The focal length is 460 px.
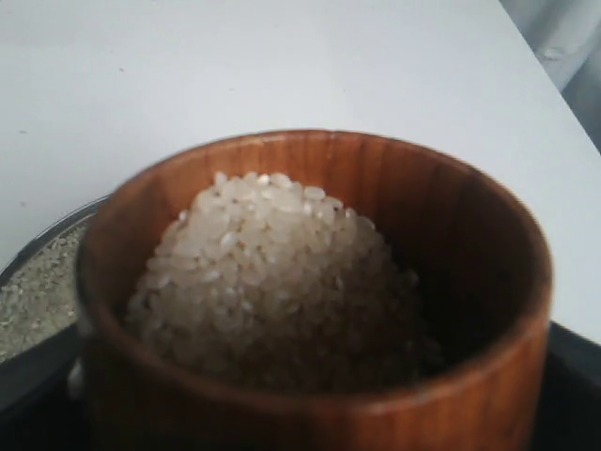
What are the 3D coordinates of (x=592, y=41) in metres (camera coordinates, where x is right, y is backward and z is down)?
(0.422, -0.672, -0.236)

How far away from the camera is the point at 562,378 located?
7.3cm

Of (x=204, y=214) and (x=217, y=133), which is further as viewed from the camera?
(x=217, y=133)

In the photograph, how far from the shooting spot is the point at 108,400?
0.211 ft

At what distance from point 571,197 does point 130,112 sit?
0.393 m

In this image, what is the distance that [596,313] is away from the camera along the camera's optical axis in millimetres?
356

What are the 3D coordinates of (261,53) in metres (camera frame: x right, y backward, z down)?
(-0.037, -0.448, -0.147)

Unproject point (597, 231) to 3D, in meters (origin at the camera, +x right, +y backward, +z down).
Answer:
(0.261, -0.409, 0.023)

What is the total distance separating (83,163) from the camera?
33.5 cm

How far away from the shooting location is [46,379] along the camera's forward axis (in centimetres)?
7.0

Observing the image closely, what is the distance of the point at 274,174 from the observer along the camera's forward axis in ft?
0.356

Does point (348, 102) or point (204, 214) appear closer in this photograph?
point (204, 214)

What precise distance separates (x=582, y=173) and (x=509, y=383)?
1.522ft

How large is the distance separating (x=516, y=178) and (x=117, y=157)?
0.343 meters

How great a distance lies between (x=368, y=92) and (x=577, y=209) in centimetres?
21.7

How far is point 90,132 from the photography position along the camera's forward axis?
35.2 centimetres

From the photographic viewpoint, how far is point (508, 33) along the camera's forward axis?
1.900 feet

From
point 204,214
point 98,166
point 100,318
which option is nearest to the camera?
point 100,318

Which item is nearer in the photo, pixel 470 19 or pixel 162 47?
pixel 162 47

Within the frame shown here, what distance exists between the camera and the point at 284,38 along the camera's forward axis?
1.539 ft

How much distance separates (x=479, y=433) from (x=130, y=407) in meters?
0.046

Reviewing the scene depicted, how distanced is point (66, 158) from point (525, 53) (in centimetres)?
51.4

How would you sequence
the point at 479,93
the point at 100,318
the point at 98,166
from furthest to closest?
the point at 479,93, the point at 98,166, the point at 100,318
